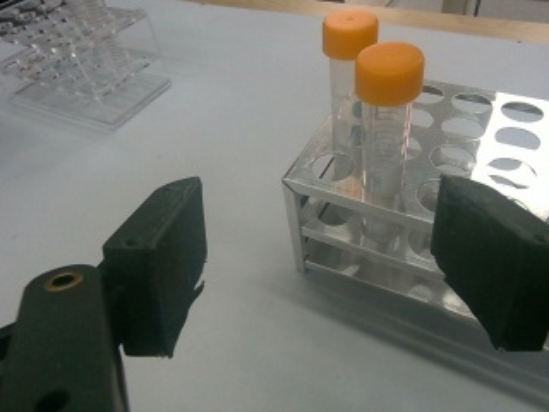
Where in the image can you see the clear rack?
(71, 59)

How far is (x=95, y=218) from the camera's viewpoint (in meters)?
0.26

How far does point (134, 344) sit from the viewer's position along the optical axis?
0.08 metres

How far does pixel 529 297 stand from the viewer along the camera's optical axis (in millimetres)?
70

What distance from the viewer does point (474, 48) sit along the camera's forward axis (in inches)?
14.22

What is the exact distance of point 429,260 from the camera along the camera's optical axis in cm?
16.1

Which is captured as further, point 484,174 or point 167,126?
point 167,126

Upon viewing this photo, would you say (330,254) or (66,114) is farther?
(66,114)

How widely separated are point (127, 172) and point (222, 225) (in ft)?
0.33

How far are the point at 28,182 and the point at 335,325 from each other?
261 mm

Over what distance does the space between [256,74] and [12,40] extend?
0.21 metres

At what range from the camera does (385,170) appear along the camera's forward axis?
14.0 centimetres

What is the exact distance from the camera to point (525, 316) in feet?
0.23

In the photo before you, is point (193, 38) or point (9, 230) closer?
point (9, 230)

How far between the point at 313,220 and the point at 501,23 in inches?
16.76

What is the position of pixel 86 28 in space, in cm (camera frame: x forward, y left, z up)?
(31.9, 15.7, 14.9)

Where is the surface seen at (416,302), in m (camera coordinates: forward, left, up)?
(0.180, -0.070, -0.048)

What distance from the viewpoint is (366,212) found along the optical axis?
152 millimetres
